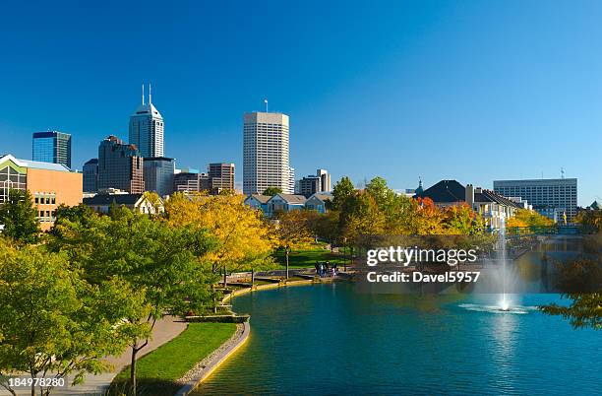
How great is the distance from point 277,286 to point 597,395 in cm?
3929

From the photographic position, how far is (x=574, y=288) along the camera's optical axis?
17625 millimetres

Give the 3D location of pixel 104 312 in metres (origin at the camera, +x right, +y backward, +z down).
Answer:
(-6.17, -18.48, 3.60)

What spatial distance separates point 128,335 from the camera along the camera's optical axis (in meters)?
19.4

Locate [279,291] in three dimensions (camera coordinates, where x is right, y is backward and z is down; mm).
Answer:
(-2028, -56406, 8912)

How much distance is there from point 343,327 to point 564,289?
20415 mm

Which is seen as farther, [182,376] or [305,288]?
[305,288]

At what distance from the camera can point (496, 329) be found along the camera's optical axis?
1409 inches

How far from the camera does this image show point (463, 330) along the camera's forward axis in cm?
3562

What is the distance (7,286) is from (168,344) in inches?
616

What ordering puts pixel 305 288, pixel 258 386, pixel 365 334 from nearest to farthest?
1. pixel 258 386
2. pixel 365 334
3. pixel 305 288

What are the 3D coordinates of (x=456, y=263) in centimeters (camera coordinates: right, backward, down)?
(1868, -7050, 784)

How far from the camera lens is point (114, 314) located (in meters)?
18.7

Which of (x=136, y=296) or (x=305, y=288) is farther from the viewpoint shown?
(x=305, y=288)

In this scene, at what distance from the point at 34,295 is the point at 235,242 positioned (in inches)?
1349

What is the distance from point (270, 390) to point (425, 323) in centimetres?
1675

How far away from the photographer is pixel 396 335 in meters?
34.1

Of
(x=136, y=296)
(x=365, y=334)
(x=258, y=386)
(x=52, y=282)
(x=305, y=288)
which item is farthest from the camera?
(x=305, y=288)

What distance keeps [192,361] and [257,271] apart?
115 feet

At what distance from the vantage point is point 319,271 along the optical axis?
6788cm

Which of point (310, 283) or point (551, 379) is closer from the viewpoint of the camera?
point (551, 379)

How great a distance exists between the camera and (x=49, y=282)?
16.5 meters

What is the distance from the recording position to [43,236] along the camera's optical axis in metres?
55.0
